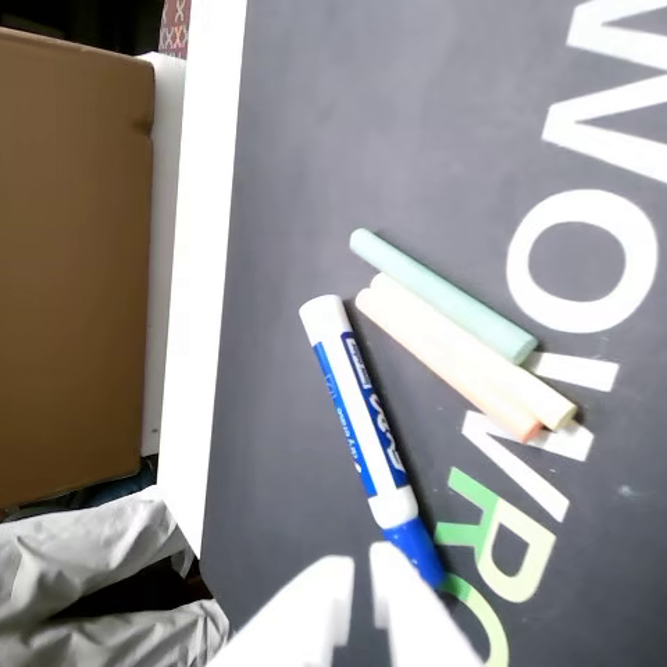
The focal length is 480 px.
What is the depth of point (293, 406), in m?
0.24
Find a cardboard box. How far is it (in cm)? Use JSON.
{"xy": [24, 266], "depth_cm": 39.6}
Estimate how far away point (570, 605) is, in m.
0.14
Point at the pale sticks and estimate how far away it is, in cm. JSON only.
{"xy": [455, 341], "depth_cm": 15.6}
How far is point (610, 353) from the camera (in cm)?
12.9
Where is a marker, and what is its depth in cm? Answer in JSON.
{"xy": [363, 424], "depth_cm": 18.3}
